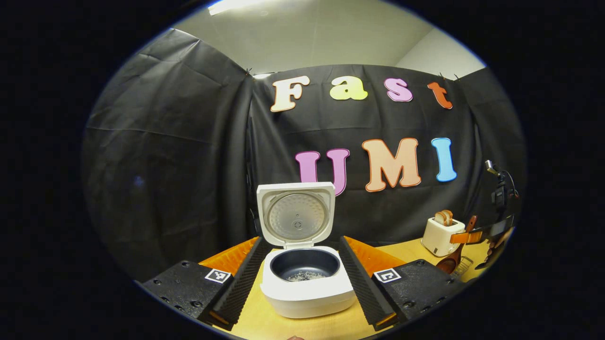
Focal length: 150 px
Depth reading at the point at 405,226?
65.6 cm
Of the point at 261,141 and the point at 411,168, which is a longer way from the camera?
The point at 261,141
For the point at 303,65 and the point at 366,96, how much farther from the camera is the first?
16.0 cm
If I'm looking through this camera, how far away is the point at 308,115?
83.4 cm
how about the point at 303,112, is it farther than 200 cm from the camera
Answer yes or no.
No
